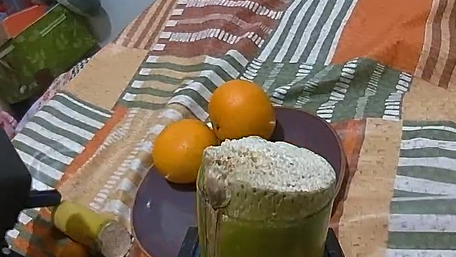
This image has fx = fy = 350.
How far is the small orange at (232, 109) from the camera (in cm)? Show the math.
Physical size ≈ 6.0 cm
Edge pixels: (208, 111), (273, 108)
Size in pixels = sqrt((273 - 208)^2 + (111 - 108)^2) = 65 px
Distance = focal length * physical size / size in pixels = 350 * 6.0 / 65 = 32.3 cm
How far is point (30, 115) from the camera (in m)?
0.962
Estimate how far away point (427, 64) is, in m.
0.371
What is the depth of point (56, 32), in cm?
135.5
